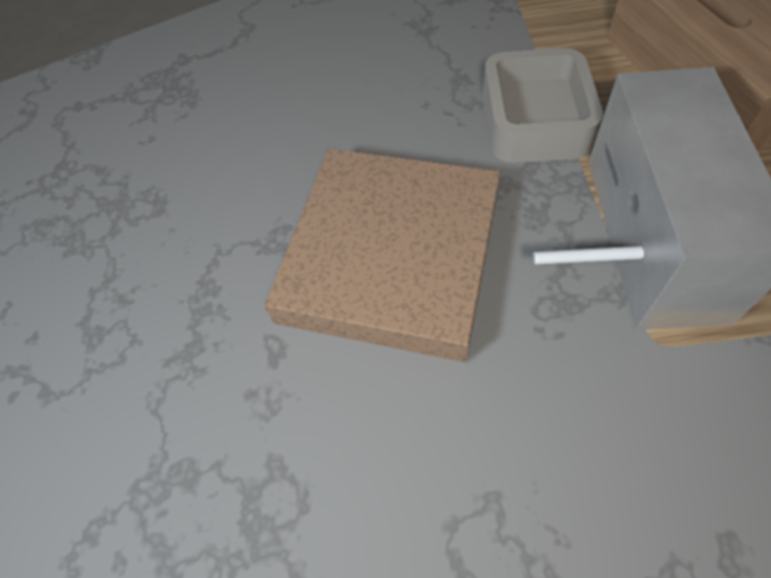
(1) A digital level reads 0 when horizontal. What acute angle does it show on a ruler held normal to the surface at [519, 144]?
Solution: about 0°
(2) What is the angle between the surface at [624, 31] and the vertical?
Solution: about 0°
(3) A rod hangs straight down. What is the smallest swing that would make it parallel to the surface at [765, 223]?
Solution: about 90°
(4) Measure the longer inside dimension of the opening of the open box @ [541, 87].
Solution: about 7.1 centimeters
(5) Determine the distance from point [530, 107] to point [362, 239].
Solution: about 18.2 centimeters
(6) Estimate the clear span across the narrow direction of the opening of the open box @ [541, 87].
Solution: about 6.0 centimeters
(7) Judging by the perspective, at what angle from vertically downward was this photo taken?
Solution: about 30°
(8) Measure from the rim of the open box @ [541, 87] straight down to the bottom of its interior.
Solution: about 2.3 centimeters
